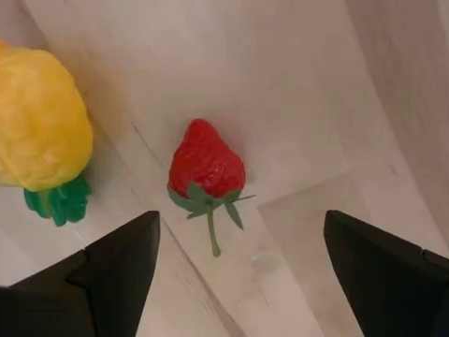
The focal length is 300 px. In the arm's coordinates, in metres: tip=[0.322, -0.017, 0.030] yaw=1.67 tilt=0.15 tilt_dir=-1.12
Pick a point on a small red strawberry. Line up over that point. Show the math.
Small red strawberry: at (207, 172)
Where the gripper would land: (252, 178)
Offset right in the image ≈ -0.016 m
Offset up in the image ≈ 0.015 m
Image right, in the arm's axes = (cos(yaw), sin(yaw)) = (cos(1.67), sin(1.67)) = (-0.099, 0.995)
Image up, in the arm's axes = (-sin(yaw), cos(yaw)) = (-0.995, -0.099)
Move = offset right × image right + offset up × image up = -0.016 × (-0.099, 0.995) + 0.015 × (-0.995, -0.099) = (-0.013, -0.017) m
New position = tip + move = (0.322, -0.017) + (-0.013, -0.017) = (0.309, -0.034) m
Length of the move = √((-0.013)² + (-0.017)²) = 0.021 m
Lined up already (within 0.02 m)? 0.021 ≥ 0.02, so no
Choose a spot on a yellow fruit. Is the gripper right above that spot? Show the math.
Yellow fruit: at (3, 107)
Where the gripper would land: (252, 178)
Offset right in the image ≈ -0.080 m
Offset up in the image ≈ 0.040 m
Image right, in the arm's axes = (cos(yaw), sin(yaw)) = (cos(1.67), sin(1.67)) = (-0.099, 0.995)
Image up, in the arm's axes = (-sin(yaw), cos(yaw)) = (-0.995, -0.099)
Move = offset right × image right + offset up × image up = -0.080 × (-0.099, 0.995) + 0.040 × (-0.995, -0.099) = (-0.032, -0.084) m
New position = tip + move = (0.322, -0.017) + (-0.032, -0.084) = (0.290, -0.101) m
Length of the move = √((-0.032)² + (-0.084)²) = 0.090 m
Lined up (within 0.02 m)? 0.090 ≥ 0.02, so no
